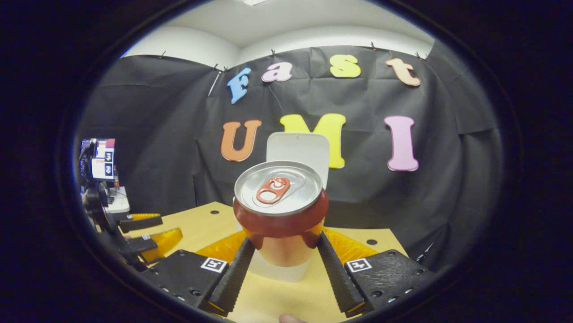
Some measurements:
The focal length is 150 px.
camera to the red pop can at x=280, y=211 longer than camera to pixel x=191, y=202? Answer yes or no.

no

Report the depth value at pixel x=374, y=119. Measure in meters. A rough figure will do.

0.58 meters

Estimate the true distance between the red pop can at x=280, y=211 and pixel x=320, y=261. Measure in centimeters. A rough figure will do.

50 centimeters

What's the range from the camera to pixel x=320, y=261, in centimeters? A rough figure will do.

40 centimeters

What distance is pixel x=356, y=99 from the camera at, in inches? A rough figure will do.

24 inches

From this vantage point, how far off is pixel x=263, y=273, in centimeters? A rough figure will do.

28 centimeters

